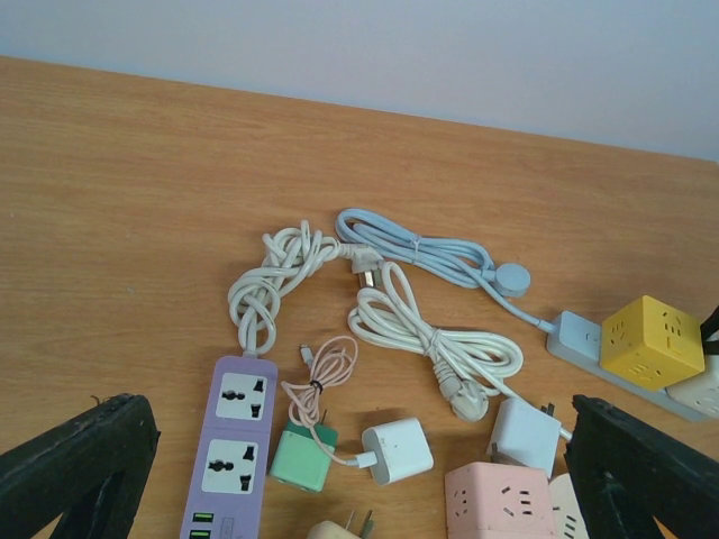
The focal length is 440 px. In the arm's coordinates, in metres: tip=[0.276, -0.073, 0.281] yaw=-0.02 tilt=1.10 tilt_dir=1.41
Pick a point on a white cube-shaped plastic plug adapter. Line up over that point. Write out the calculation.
White cube-shaped plastic plug adapter: at (398, 444)
Going straight down, the gripper lands at: (260, 533)
Offset right in the image ≈ 0.095 m
Offset up in the image ≈ 0.060 m
Image right, in the arm's axes = (cos(yaw), sin(yaw)) = (cos(-0.02), sin(-0.02)) = (1.000, -0.020)
Image up, in the arm's axes = (-sin(yaw), cos(yaw)) = (0.020, 1.000)
Move = offset right × image right + offset up × image up = 0.095 × (1.000, -0.020) + 0.060 × (0.020, 1.000) = (0.096, 0.058) m
New position = tip + move = (0.276, -0.073) + (0.096, 0.058) = (0.372, -0.015) m
Length of the move = √(0.096² + 0.058²) = 0.112 m
Lined up before the move (within 0.02 m)? 0.112 ≥ 0.02, so no
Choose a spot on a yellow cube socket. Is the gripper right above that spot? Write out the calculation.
Yellow cube socket: at (649, 339)
Going straight down, the gripper lands at: (260, 533)
Offset right in the image ≈ 0.313 m
Offset up in the image ≈ 0.149 m
Image right, in the arm's axes = (cos(yaw), sin(yaw)) = (cos(-0.02), sin(-0.02)) = (1.000, -0.020)
Image up, in the arm's axes = (-sin(yaw), cos(yaw)) = (0.020, 1.000)
Move = offset right × image right + offset up × image up = 0.313 × (1.000, -0.020) + 0.149 × (0.020, 1.000) = (0.316, 0.143) m
New position = tip + move = (0.276, -0.073) + (0.316, 0.143) = (0.592, 0.070) m
Length of the move = √(0.316² + 0.143²) = 0.347 m
Lined up (within 0.02 m)? 0.347 ≥ 0.02, so no
